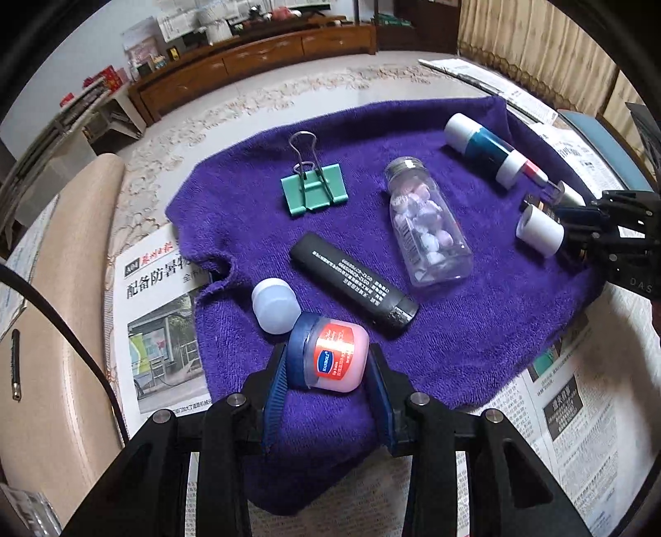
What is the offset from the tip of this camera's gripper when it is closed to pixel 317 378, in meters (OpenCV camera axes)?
(-0.004, 0.006, -0.021)

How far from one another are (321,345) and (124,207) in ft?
0.925

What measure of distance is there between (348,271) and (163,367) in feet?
0.446

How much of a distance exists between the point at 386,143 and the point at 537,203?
0.143 metres

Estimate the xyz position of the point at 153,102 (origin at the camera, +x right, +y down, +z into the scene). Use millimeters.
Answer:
(-1180, -1265, 1073)

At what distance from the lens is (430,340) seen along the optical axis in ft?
0.423

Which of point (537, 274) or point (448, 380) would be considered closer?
point (448, 380)

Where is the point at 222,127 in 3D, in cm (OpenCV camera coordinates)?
(-12.9, -19.6, 24.8)

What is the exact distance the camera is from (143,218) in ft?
0.653

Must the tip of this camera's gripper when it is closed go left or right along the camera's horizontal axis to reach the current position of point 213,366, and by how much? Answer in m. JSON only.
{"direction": "left", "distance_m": 0.051}

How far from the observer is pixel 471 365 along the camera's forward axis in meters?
0.110

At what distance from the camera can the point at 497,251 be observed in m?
0.146

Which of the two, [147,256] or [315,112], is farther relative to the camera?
[315,112]

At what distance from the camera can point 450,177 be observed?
174mm

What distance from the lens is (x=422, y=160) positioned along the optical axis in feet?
0.603

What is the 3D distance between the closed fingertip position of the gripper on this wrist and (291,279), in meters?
0.049

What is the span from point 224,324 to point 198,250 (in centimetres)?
4.5

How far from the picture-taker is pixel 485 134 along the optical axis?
0.152 metres

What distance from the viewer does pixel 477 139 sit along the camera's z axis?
155 millimetres

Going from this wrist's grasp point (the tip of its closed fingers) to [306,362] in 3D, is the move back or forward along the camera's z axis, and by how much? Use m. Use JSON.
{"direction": "back", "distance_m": 0.023}

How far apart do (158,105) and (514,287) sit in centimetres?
205.0

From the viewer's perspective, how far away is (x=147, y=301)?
0.160 meters

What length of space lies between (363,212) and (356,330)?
8.6 cm

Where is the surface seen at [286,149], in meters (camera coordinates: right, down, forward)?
(-0.032, -0.108, 0.177)

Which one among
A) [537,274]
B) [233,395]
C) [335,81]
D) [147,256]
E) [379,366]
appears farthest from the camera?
[335,81]

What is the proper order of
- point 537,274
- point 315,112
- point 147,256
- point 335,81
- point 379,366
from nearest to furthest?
point 379,366 < point 537,274 < point 147,256 < point 315,112 < point 335,81

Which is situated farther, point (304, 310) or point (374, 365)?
point (304, 310)
